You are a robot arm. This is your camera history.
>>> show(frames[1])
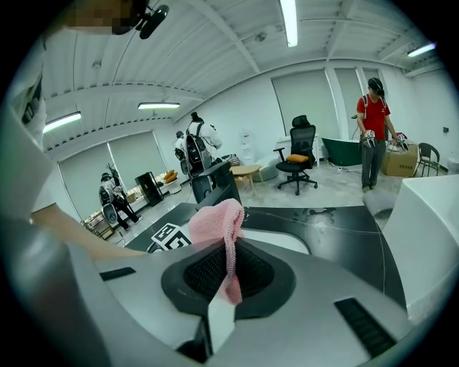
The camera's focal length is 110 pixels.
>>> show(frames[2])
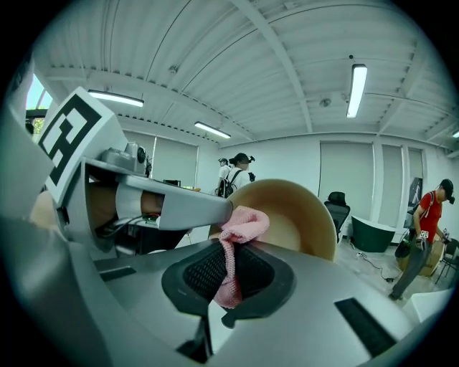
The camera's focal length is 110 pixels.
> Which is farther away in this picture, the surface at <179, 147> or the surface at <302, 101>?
The surface at <179, 147>
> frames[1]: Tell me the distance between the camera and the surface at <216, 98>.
Approximately 2.90 m
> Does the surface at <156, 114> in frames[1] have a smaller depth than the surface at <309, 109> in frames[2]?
Nope
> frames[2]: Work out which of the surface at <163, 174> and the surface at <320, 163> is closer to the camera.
The surface at <320, 163>
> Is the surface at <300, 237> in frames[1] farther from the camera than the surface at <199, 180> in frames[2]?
Nope
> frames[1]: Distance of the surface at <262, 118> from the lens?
Approximately 2.72 m
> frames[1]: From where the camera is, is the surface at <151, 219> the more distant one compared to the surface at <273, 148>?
Nope
